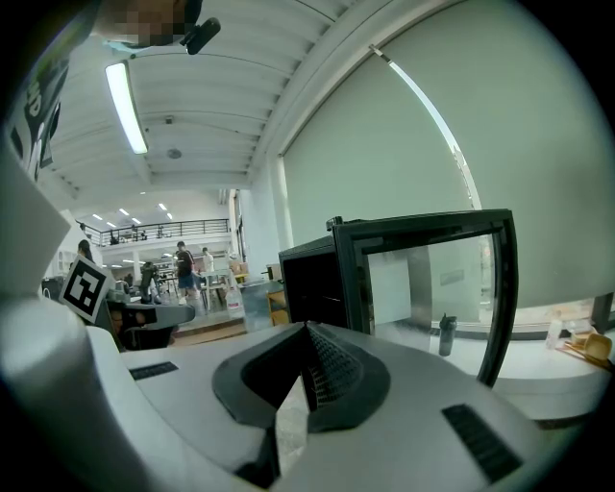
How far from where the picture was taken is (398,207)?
0.82m

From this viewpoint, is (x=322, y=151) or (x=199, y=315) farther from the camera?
(x=199, y=315)

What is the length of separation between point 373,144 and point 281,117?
1.37m

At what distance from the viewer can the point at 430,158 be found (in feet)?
1.98

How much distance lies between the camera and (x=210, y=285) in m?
2.57

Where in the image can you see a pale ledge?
[538,369]

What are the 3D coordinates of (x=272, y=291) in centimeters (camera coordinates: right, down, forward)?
(-41.1, 51.6, 164.4)

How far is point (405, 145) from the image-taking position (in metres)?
0.70

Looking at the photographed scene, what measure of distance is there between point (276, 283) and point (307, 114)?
207.2 cm

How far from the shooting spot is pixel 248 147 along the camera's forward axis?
209.2 centimetres

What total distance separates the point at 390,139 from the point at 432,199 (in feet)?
1.64

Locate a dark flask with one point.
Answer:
(446, 336)

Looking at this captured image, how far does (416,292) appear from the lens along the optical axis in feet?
0.65

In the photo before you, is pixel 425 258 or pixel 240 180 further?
pixel 240 180

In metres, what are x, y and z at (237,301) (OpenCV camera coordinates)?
(-1.198, 0.922, 2.284)

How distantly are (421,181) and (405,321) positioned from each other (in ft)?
2.83

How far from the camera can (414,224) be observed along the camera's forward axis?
165 mm

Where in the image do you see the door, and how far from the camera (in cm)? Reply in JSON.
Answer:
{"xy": [423, 227], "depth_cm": 16.4}

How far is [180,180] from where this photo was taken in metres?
2.12

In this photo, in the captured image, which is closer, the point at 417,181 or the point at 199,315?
the point at 417,181
